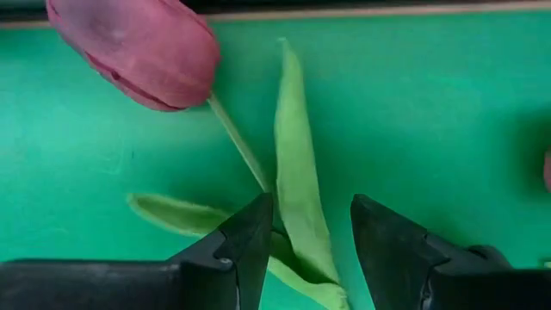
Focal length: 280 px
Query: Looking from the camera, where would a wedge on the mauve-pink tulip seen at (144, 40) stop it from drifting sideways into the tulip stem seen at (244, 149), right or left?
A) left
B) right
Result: B
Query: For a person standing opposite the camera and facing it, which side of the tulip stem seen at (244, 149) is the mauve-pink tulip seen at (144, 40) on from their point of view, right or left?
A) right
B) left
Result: A
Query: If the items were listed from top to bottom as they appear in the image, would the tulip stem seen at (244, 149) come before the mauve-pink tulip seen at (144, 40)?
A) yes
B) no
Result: B
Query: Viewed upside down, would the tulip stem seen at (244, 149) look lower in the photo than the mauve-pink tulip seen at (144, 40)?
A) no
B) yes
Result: A
